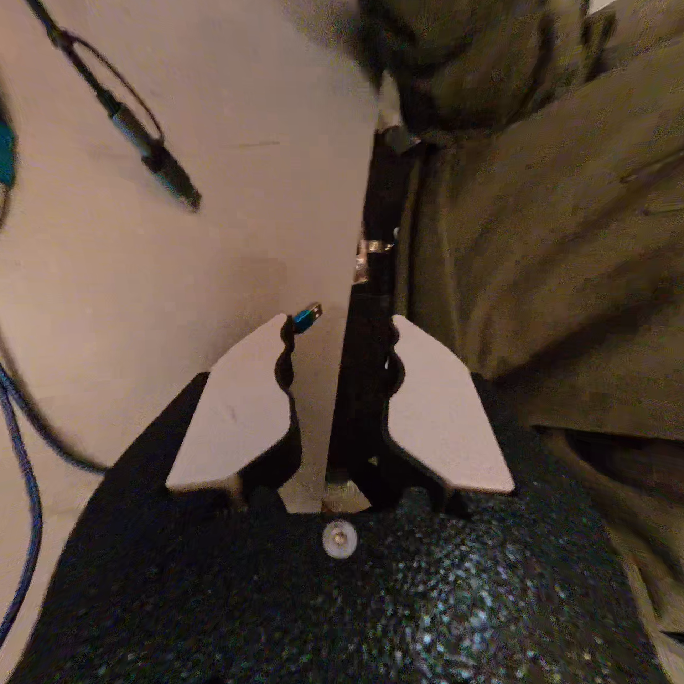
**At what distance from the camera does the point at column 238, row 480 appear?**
0.062 meters.

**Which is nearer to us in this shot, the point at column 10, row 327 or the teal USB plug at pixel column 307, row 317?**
The point at column 10, row 327.

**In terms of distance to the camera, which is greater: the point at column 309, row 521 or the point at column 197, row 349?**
The point at column 197, row 349.

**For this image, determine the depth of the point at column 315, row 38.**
0.215 meters.

